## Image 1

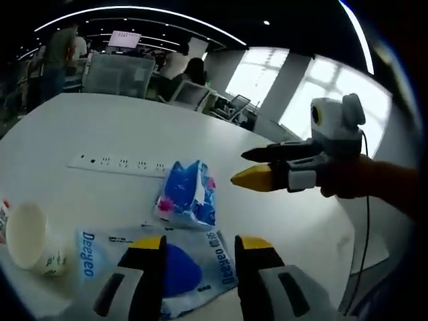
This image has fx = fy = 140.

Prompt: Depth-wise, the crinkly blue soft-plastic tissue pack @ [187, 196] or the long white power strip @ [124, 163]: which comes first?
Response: the crinkly blue soft-plastic tissue pack

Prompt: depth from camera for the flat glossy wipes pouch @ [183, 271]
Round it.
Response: roughly 15 cm

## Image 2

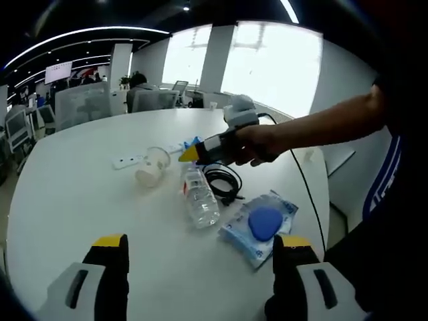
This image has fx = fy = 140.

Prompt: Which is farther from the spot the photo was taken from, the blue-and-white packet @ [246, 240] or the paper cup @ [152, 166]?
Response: the paper cup

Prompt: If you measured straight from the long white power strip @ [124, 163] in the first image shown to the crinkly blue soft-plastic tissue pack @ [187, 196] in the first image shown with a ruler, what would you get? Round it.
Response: roughly 17 cm

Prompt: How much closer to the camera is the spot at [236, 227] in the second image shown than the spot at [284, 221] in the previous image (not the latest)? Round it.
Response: 7 cm

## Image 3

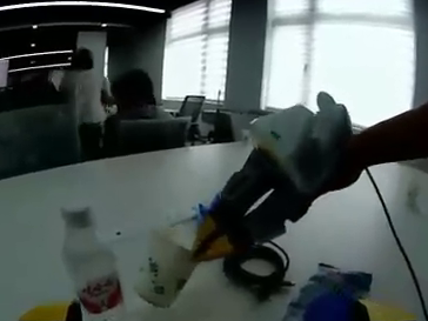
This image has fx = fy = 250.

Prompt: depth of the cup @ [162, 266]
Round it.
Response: roughly 25 cm

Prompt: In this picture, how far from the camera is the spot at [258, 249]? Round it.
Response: roughly 43 cm

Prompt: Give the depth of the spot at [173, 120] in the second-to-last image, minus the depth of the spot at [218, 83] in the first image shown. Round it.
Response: -372 cm

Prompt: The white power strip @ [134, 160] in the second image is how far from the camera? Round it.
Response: roughly 40 cm

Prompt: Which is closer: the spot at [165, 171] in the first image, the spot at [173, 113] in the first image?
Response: the spot at [165, 171] in the first image

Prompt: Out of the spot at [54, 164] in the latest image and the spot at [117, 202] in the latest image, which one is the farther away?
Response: the spot at [54, 164] in the latest image

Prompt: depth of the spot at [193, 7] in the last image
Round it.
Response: roughly 415 cm

